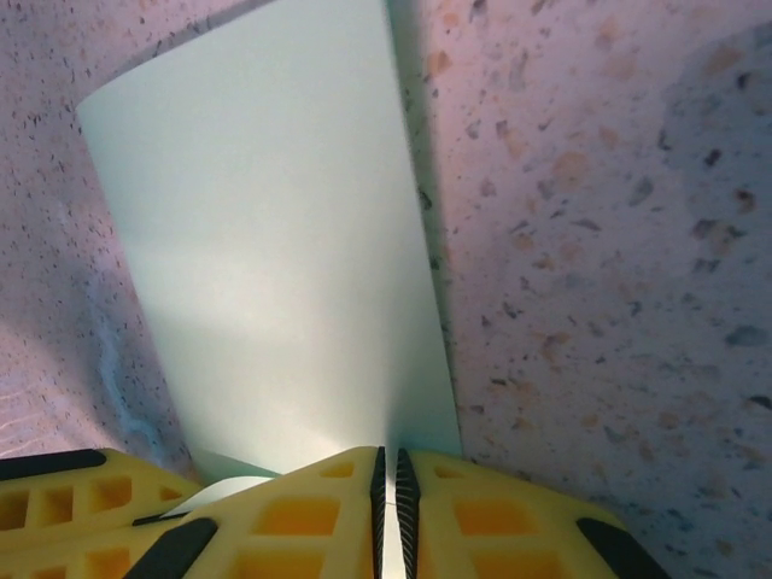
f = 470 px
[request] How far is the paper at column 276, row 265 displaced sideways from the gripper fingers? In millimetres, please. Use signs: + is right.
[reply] -25
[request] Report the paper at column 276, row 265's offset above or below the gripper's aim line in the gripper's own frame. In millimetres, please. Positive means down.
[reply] -34
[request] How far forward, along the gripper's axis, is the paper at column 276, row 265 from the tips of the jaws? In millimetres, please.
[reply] 23
